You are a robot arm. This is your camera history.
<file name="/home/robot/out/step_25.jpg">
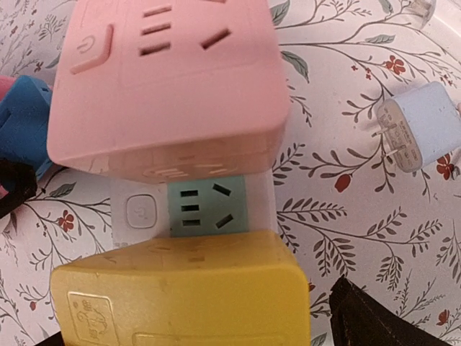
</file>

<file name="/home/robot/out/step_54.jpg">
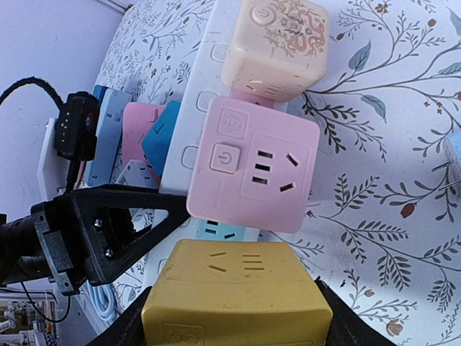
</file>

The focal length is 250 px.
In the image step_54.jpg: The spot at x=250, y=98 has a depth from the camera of 16 centimeters.
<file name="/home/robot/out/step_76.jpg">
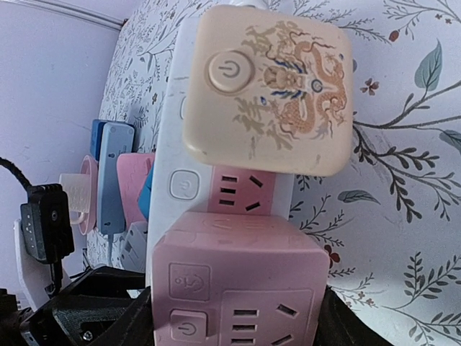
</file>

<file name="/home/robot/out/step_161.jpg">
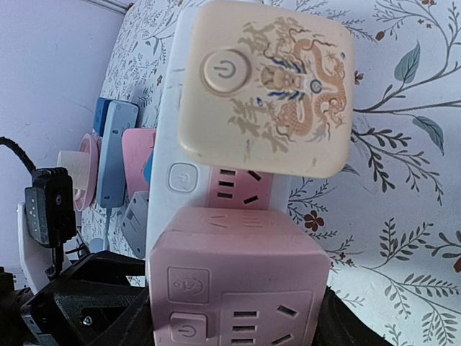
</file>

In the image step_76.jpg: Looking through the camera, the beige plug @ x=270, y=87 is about 7 centimeters away.
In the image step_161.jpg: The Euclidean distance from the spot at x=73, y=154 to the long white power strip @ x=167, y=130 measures 54 centimeters.
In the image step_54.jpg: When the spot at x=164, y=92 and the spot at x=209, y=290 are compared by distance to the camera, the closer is the spot at x=209, y=290.
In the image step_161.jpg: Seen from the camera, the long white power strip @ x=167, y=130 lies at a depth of 13 centimeters.
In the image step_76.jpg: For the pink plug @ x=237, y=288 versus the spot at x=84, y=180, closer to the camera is the pink plug @ x=237, y=288.
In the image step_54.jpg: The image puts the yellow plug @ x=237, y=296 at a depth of 7 centimeters.
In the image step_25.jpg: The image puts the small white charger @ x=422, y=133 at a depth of 10 centimeters.
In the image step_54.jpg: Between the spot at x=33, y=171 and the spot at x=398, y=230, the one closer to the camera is the spot at x=398, y=230.
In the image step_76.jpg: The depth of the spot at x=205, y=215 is 12 centimeters.
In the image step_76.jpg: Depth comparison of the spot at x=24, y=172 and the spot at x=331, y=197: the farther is the spot at x=24, y=172.
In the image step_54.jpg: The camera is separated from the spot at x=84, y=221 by 13 centimeters.
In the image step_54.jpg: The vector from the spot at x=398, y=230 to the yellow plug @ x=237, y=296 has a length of 12 centimeters.
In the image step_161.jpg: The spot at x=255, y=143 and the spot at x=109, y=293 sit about 12 centimeters from each other.
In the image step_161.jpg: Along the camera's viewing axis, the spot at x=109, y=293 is 12 centimeters out.
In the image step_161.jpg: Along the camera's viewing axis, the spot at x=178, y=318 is 7 centimeters out.
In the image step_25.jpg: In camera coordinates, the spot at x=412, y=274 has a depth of 11 centimeters.
